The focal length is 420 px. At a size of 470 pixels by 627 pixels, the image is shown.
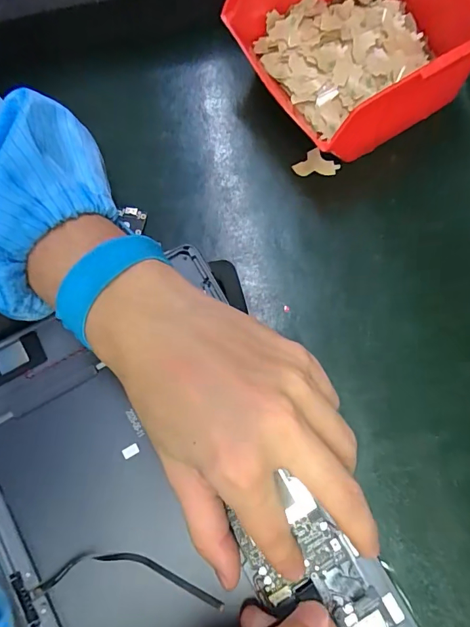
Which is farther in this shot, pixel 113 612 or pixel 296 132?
pixel 296 132

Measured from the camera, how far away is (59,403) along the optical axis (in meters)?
0.242

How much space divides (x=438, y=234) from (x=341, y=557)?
8.50 inches

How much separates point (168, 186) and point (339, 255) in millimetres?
127

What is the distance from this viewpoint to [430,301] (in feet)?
0.888

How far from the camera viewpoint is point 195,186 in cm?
29.7

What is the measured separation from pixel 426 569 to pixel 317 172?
0.857 feet

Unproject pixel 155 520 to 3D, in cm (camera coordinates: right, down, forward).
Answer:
(-4.2, 11.2, 22.4)

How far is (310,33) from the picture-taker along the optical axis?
28.8cm

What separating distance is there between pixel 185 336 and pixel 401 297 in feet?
0.518

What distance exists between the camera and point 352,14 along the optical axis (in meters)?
0.291

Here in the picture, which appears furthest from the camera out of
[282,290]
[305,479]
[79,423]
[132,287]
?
[282,290]

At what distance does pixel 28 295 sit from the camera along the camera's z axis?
0.226 m

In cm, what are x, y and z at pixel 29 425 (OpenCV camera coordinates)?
(-11.4, 6.3, 24.0)

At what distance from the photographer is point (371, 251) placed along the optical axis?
27.9 cm

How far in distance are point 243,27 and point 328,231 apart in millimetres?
145

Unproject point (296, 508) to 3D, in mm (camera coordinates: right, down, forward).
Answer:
(33, 104, 216)

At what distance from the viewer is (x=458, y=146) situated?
0.293m

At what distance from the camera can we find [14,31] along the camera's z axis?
1.007 feet

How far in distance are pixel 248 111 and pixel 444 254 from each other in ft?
0.574

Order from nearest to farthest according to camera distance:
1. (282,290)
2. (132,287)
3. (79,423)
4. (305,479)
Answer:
(305,479), (132,287), (79,423), (282,290)

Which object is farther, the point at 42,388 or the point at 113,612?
the point at 42,388

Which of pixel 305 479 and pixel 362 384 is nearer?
pixel 305 479
